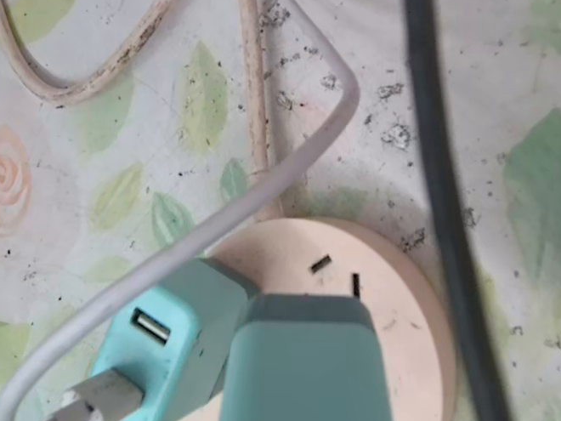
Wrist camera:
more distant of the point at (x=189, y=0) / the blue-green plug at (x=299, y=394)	point at (x=189, y=0)
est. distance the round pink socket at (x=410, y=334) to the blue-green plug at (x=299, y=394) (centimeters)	10
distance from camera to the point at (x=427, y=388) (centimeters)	17
